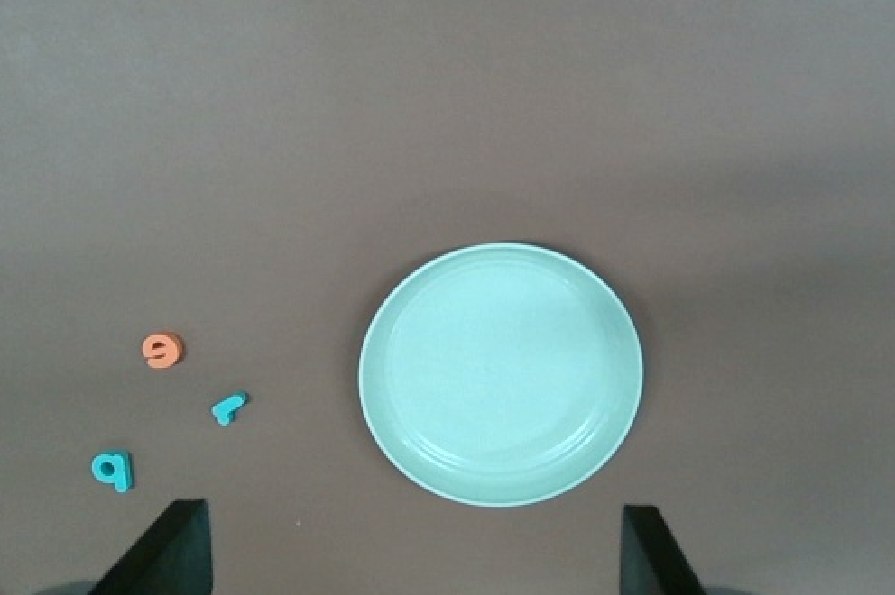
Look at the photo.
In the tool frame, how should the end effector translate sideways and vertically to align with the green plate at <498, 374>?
right: 3.6 cm, down: 5.9 cm
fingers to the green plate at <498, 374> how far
34.7 cm
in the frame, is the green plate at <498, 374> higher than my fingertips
yes
